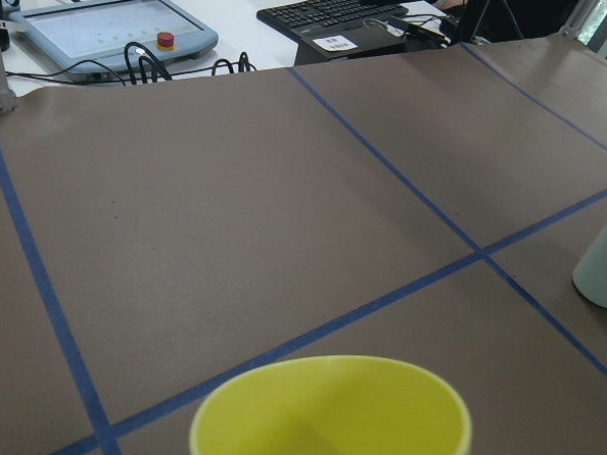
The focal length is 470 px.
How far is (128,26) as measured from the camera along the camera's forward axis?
83.2 cm

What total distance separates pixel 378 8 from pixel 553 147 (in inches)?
24.90

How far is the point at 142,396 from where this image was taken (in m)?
0.323

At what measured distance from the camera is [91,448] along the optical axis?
0.293 metres

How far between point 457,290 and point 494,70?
0.570 m

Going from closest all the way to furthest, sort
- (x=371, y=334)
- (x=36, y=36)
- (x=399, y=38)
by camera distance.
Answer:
(x=371, y=334) < (x=36, y=36) < (x=399, y=38)

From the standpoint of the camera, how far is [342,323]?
1.326 ft

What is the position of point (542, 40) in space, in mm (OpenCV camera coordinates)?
(526, -413, 1056)

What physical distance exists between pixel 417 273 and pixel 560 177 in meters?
0.331

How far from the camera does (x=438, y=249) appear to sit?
1.637ft

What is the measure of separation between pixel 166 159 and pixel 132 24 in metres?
0.467

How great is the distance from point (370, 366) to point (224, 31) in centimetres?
91.1

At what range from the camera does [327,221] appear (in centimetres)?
49.0

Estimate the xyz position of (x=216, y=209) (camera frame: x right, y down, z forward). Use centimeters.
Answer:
(-8.6, -1.8, 46.5)

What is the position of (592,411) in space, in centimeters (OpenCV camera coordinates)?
(24.3, 15.5, 39.9)

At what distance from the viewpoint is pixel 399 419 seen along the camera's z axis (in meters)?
0.157

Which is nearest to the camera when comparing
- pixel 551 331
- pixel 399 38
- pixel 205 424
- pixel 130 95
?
pixel 205 424

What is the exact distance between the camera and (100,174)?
0.463 meters

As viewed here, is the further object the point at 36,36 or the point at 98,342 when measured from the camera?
the point at 36,36

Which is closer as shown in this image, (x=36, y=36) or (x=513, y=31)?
(x=36, y=36)

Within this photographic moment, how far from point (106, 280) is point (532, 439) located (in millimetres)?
359

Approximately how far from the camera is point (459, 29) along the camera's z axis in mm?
1004

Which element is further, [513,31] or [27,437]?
[513,31]
